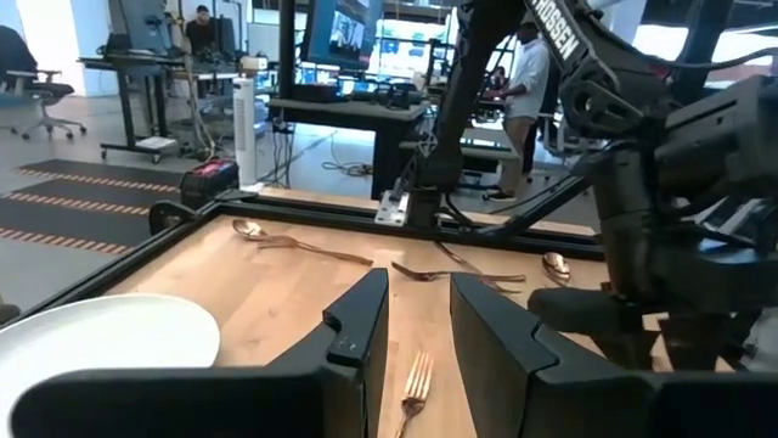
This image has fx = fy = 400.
Tell me how far the end effector's fingertips are from the fork.
=> 292 mm
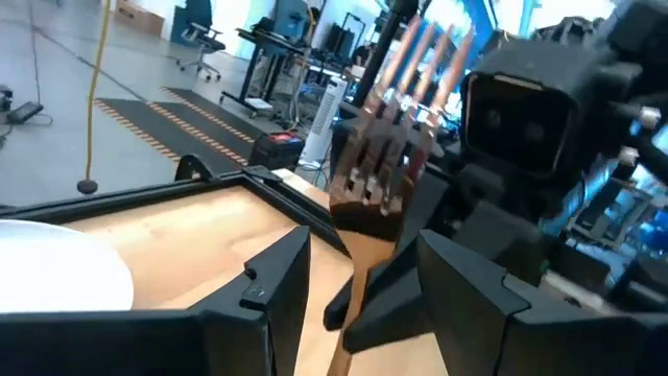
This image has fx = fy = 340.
Tell me how far the end effector's fingertips are from the fork.
=> 23 mm
